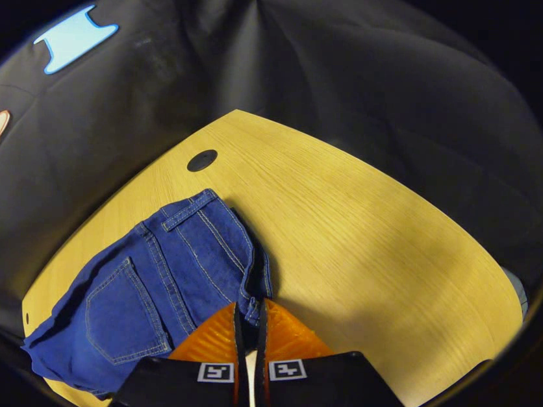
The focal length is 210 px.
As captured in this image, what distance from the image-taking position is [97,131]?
9.87 inches

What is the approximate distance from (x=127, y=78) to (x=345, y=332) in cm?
46.9

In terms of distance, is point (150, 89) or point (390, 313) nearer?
point (390, 313)

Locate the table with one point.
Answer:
(366, 237)

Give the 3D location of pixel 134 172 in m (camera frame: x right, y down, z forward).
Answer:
(-0.296, -0.084, 0.381)

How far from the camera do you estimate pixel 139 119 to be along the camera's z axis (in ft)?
0.99

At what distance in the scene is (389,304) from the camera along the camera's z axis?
132 millimetres

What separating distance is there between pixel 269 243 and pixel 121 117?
35.0cm

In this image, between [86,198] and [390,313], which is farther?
[86,198]

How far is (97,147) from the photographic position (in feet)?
0.89

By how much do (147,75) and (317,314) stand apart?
441 mm

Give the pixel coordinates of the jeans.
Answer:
(158, 276)

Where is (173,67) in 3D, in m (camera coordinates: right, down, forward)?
(-0.163, -0.283, 0.264)

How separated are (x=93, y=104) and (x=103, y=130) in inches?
2.50

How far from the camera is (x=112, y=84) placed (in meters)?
0.21

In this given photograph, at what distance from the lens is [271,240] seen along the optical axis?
0.668ft

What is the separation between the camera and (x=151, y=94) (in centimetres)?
28.0

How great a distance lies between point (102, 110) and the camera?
0.23 metres
